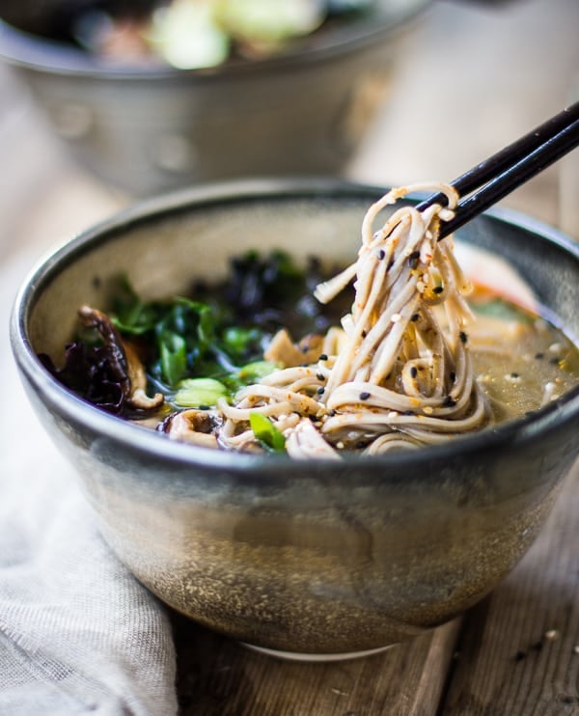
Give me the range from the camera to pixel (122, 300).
51.3 centimeters

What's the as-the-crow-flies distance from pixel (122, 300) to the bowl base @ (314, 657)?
15.9 centimeters

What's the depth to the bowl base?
43.1 centimeters

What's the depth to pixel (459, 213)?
41.9 centimeters

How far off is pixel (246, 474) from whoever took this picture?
36.0 centimeters

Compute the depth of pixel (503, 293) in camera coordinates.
50.8 centimeters

